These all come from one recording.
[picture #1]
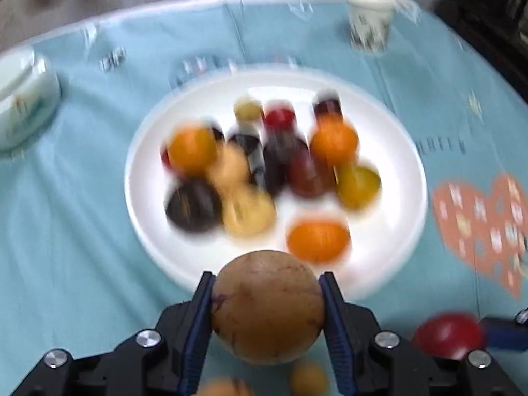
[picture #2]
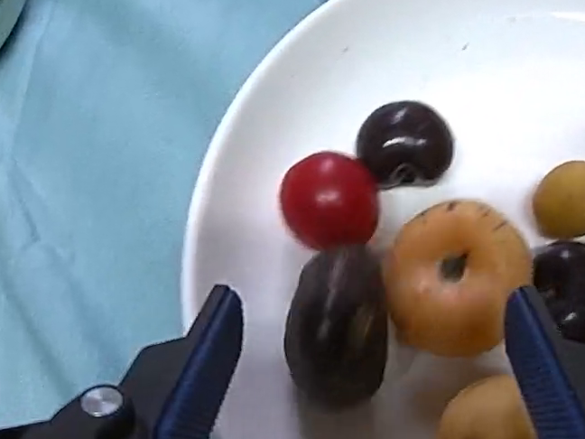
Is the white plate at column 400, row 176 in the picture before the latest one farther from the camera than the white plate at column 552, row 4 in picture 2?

yes

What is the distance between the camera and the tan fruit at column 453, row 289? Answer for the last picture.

~0.144 m

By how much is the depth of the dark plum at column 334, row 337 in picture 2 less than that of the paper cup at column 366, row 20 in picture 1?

0.233 m

